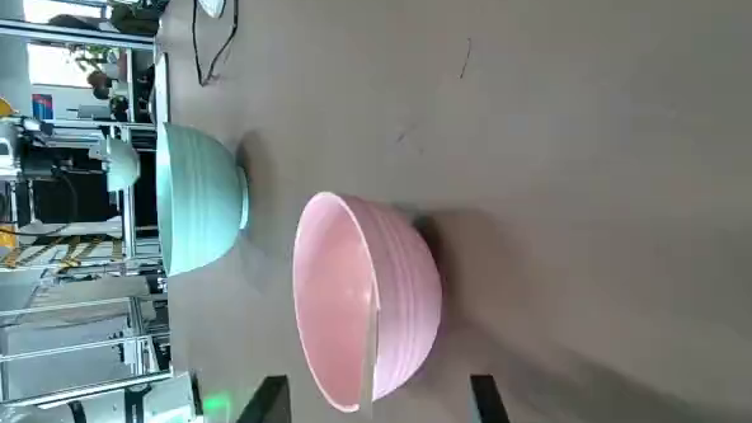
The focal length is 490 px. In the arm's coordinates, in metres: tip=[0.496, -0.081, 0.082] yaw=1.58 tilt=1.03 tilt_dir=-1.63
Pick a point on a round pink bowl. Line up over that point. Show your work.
Round pink bowl: pixel (353, 267)
Where the gripper would land: (571, 344)
Error right in the image ~ -0.156 m
Error up in the image ~ 0.013 m
Image right, in the arm's axes = (cos(yaw), sin(yaw)) = (cos(1.58), sin(1.58)) = (-0.009, 1.000)
Image up, in the arm's axes = (-sin(yaw), cos(yaw)) = (-1.000, -0.009)
Move = error right * image right + error up * image up = -0.156 * (-0.009, 1.000) + 0.013 * (-1.000, -0.009) = (-0.012, -0.156) m
Target = tip + move = (0.496, -0.081) + (-0.012, -0.156) = (0.484, -0.237) m
Distance to move = sqrt((-0.012)**2 + (-0.156)**2) = 0.156 m
Already lined up (within 0.02 m)? 0.156 >= 0.02, so no
